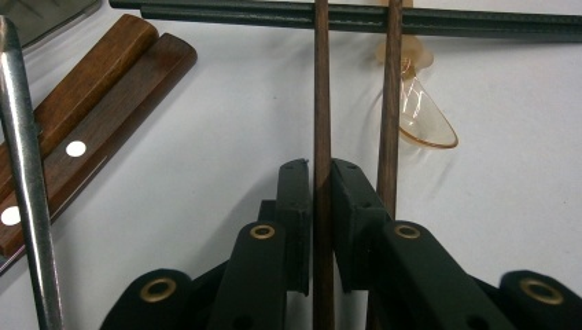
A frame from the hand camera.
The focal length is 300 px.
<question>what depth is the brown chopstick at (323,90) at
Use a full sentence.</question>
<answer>The photo places the brown chopstick at (323,90) at a depth of 10.3 centimetres.</answer>
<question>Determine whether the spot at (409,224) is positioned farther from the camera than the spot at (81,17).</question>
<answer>no</answer>
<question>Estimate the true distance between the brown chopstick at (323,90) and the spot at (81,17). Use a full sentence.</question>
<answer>In the real scene, the brown chopstick at (323,90) and the spot at (81,17) are separated by 12.3 centimetres, point to point.</answer>
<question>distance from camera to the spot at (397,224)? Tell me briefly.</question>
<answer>The depth of the spot at (397,224) is 7.1 centimetres.</answer>
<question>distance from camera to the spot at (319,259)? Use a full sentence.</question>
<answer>The camera's distance to the spot at (319,259) comes out to 8.4 centimetres.</answer>
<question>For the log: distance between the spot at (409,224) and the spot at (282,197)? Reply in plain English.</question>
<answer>Straight-line distance, the spot at (409,224) to the spot at (282,197): 3.2 centimetres.</answer>
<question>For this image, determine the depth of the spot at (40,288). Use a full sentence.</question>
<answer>The spot at (40,288) appears at a camera distance of 8.9 centimetres.</answer>
